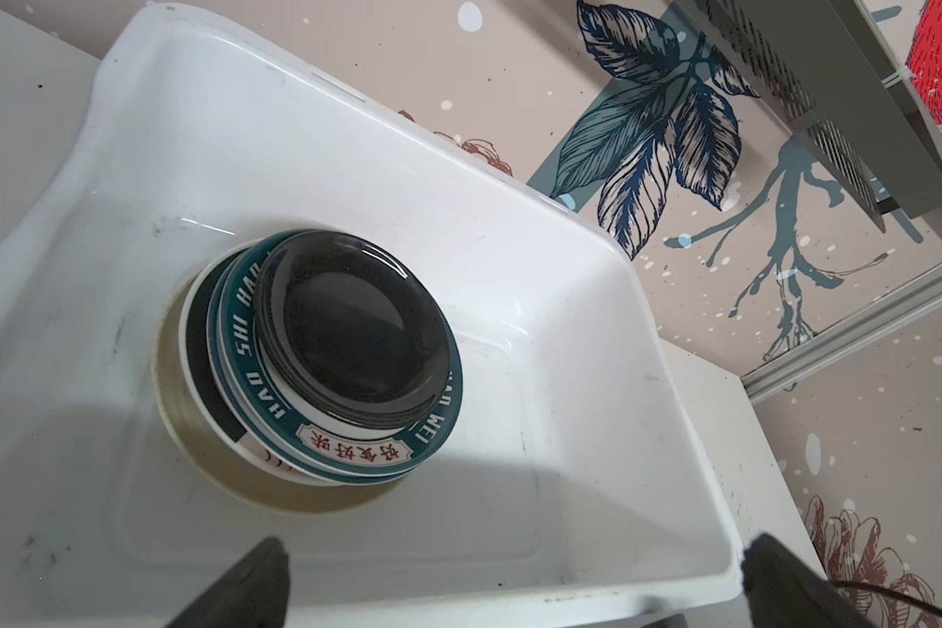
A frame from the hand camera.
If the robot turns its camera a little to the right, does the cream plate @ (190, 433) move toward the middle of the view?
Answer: no
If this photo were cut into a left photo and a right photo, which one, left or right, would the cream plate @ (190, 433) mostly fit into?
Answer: left
